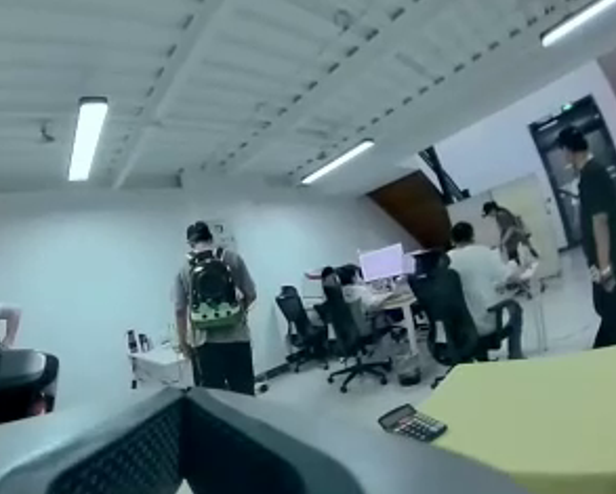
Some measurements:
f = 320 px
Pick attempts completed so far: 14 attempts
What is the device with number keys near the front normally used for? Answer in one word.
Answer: Calculating
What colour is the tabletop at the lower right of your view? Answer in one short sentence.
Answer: The tabletop is yellow-green.
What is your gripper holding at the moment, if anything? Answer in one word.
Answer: Nothing
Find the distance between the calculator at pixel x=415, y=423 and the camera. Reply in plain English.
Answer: Looks like 82 centimeters.
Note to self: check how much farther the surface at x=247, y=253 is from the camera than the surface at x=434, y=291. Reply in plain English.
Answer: 187 centimeters more distance.
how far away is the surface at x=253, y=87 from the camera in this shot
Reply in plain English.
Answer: It's 268 centimeters away.
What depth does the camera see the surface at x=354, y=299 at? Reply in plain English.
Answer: I'd estimate 321 centimeters.
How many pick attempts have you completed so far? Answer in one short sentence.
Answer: I have completed 14 pick attempts so far.
